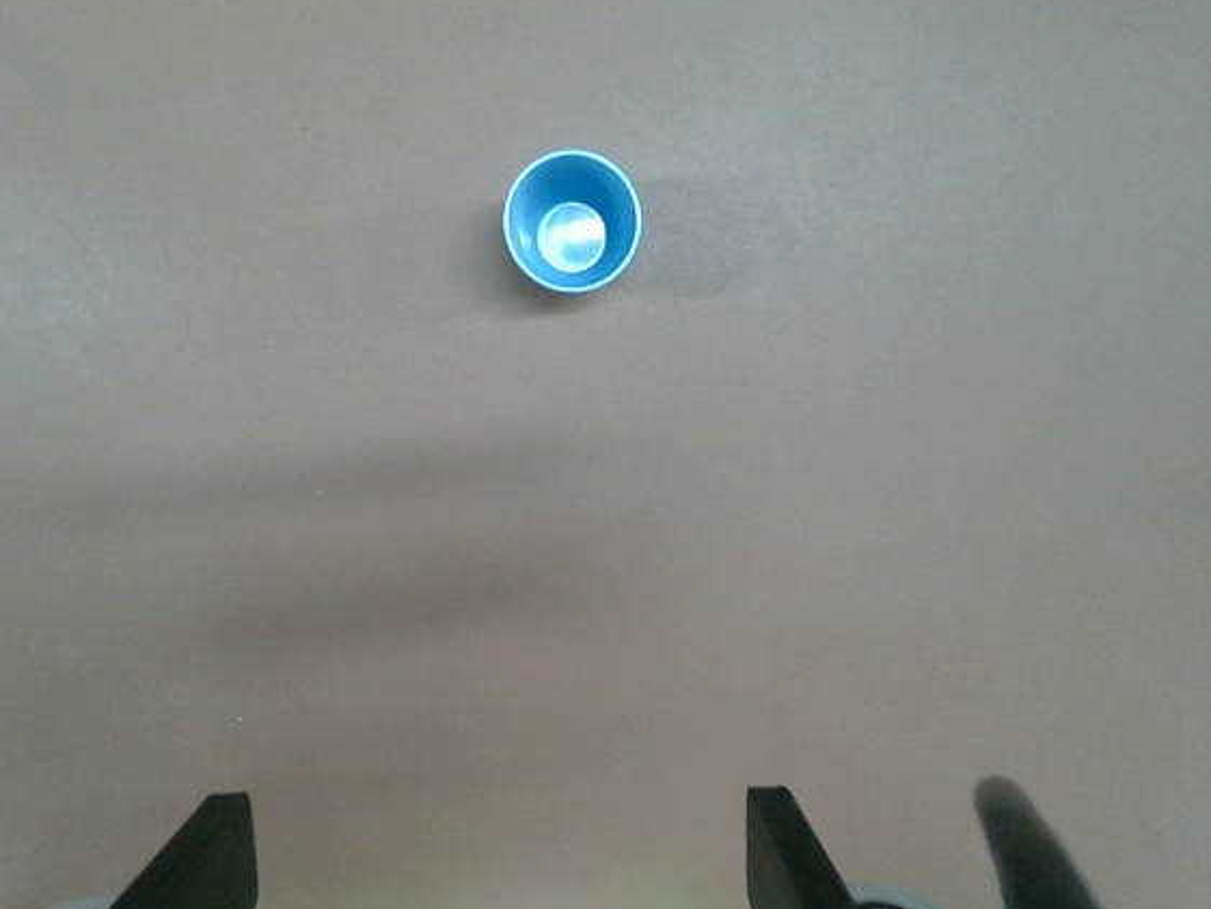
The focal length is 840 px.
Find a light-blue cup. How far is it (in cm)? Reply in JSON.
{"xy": [575, 219], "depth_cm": 57.2}
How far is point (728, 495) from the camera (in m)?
0.616
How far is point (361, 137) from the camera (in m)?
0.570
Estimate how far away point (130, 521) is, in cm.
63.5
